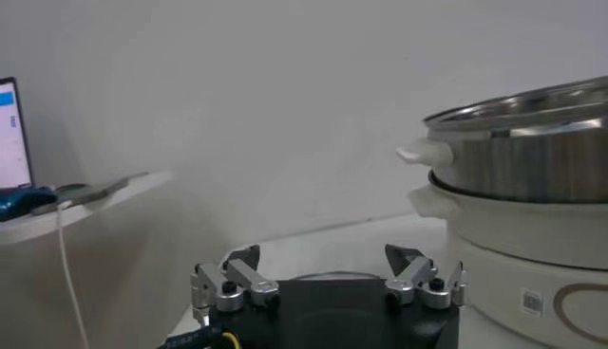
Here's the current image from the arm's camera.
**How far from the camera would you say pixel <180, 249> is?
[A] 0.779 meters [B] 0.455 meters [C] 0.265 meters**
A

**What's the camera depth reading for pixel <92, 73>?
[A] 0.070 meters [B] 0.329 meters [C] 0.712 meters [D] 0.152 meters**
C

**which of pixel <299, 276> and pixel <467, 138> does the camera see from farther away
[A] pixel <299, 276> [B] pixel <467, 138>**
A

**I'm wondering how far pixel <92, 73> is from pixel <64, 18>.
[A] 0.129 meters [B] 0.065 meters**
A

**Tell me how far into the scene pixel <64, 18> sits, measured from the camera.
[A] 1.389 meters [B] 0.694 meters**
B

